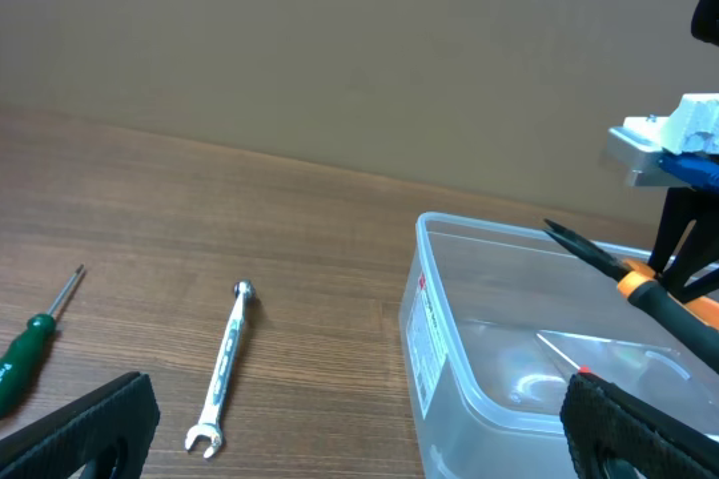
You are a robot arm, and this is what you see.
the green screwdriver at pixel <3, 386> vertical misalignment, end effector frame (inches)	down 4.1
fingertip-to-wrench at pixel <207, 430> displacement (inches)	left 3.5; down 5.3; forward 4.0
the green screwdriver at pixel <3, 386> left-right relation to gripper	left
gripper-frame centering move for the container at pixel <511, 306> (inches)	right 5.1; down 5.8
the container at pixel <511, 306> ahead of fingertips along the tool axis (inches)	9.6
